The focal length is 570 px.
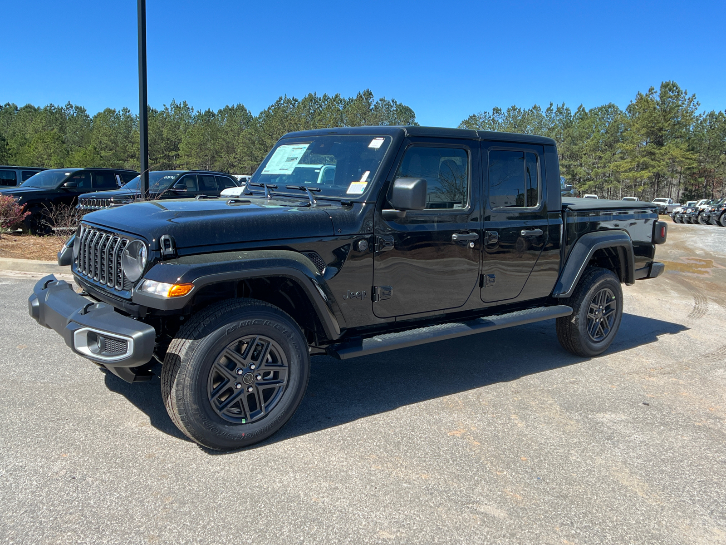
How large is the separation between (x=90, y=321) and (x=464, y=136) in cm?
289

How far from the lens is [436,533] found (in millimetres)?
2627

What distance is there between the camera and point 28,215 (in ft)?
39.6

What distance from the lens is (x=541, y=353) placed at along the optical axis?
5.57 metres

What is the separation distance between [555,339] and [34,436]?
4841 millimetres

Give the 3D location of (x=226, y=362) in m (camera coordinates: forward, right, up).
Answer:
(3.33, -0.79, -0.52)

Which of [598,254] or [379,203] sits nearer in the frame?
[379,203]

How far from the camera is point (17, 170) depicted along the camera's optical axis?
16703 millimetres

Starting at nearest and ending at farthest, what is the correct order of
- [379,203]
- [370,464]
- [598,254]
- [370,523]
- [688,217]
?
1. [370,523]
2. [370,464]
3. [379,203]
4. [598,254]
5. [688,217]

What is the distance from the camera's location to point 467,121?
70375mm

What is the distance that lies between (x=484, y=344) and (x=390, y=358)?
3.75 ft

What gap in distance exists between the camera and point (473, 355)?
5406mm

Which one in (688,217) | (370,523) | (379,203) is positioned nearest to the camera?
(370,523)

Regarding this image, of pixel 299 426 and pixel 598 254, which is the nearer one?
pixel 299 426

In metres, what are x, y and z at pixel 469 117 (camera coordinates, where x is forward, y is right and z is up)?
(70.50, 13.12, 18.97)

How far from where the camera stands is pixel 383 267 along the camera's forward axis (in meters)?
3.86

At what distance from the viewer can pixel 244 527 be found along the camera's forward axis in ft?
8.58

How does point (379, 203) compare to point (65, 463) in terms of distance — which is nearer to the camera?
point (65, 463)

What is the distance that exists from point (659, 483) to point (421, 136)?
8.67ft

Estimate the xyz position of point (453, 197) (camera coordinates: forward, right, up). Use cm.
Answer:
(429, 68, 56)

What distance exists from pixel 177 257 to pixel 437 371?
2.60 meters

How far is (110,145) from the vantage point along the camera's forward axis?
6869 cm

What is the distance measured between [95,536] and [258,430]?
1055 mm
